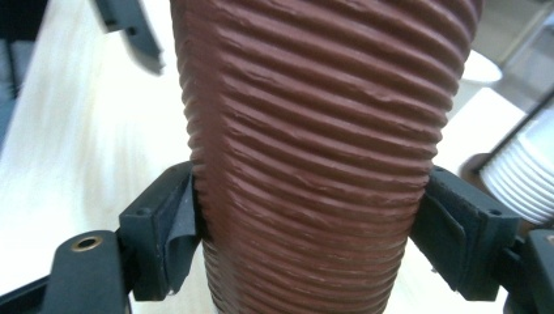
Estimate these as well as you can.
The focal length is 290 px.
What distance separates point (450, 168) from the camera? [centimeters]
28.0
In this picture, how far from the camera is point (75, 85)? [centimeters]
24.8
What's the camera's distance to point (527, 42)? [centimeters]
134.0
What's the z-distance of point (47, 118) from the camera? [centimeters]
21.6
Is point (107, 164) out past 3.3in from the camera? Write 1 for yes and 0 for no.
1
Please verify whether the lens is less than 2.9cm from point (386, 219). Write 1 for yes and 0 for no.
0
